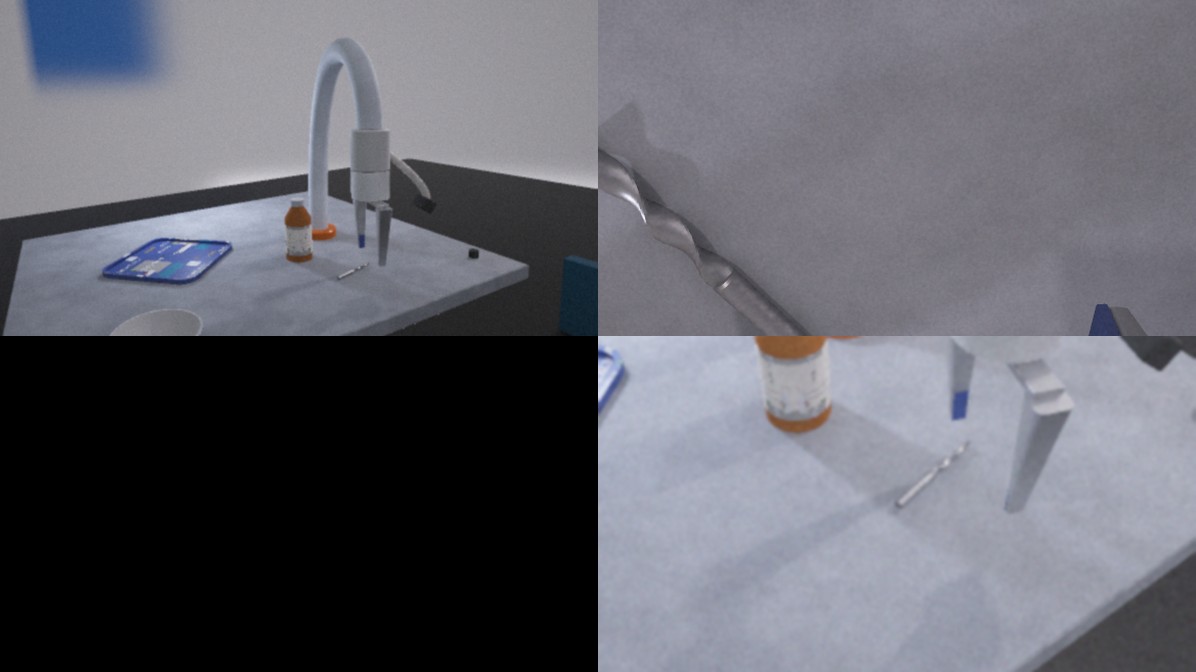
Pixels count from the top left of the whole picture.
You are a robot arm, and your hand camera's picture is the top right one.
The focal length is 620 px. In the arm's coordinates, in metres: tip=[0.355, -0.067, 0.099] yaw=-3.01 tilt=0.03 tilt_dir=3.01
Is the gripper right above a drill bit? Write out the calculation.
Drill bit: pixel (681, 239)
Spot straight below the gripper: (841, 185)
Offset right in the image ≈ -0.042 m
Offset up in the image ≈ -0.012 m
Image right, in the arm's axes = (cos(yaw), sin(yaw)) = (cos(-3.01), sin(-3.01)) = (-0.991, -0.131)
Image up, in the arm's axes = (-sin(yaw), cos(yaw)) = (0.131, -0.991)
Move = offset right × image right + offset up × image up = -0.042 × (-0.991, -0.131) + (-0.012) × (0.131, -0.991) = (0.040, 0.017) m
Goal = tip + move = (0.355, -0.067) + (0.040, 0.017) = (0.395, -0.050) m
Distance to move = √(0.040² + 0.017²) = 0.043 m
Lined up (within 0.02 m)? 0.043 ≥ 0.02, so no
